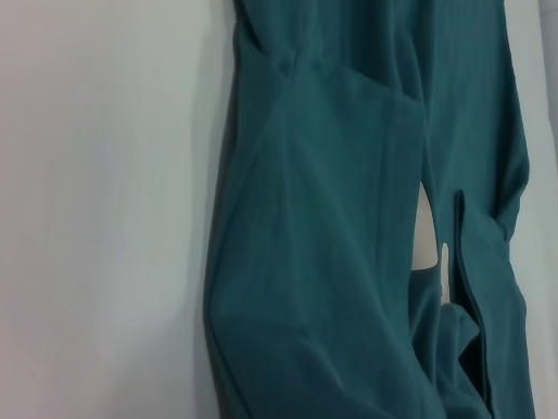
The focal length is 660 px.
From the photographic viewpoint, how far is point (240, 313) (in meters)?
0.19

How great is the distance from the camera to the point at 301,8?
0.794 ft

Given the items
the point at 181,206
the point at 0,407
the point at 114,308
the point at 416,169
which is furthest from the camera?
the point at 416,169

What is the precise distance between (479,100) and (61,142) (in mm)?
438

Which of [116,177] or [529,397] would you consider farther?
[529,397]

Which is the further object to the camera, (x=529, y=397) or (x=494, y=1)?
(x=494, y=1)

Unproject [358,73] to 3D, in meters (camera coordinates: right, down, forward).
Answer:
(0.034, -0.059, 0.286)

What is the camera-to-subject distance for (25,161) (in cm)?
14.8

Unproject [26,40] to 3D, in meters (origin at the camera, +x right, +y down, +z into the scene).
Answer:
(-0.057, -0.038, 0.154)

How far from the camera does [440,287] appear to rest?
320 millimetres

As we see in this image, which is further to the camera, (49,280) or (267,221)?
(267,221)

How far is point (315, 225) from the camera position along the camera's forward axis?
0.759 feet

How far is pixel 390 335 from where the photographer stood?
9.59 inches

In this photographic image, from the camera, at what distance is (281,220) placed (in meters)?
0.21

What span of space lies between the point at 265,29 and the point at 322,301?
0.10 m

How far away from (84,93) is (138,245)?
4.1 centimetres

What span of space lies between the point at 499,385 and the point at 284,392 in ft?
0.86

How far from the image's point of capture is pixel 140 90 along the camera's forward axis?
18.5 cm

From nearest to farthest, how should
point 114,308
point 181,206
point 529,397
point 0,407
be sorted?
point 0,407 < point 114,308 < point 181,206 < point 529,397

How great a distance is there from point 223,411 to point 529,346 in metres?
0.45

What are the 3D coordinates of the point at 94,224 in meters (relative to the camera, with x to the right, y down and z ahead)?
(-0.045, 0.004, 0.163)

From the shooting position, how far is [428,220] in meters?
0.32

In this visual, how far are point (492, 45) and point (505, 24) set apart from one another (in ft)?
0.23
